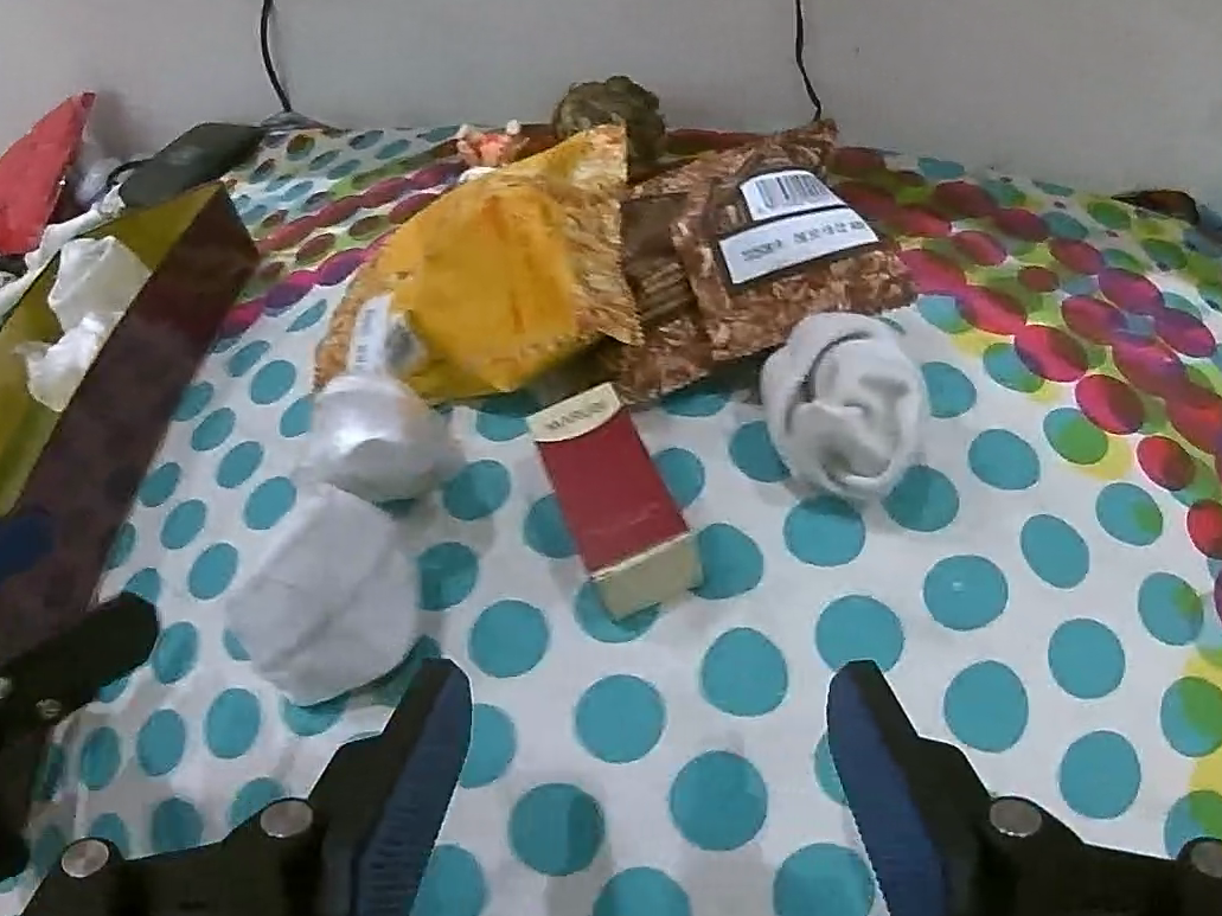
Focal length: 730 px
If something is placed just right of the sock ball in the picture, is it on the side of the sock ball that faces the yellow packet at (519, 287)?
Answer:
no
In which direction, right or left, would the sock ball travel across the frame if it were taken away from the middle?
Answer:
right
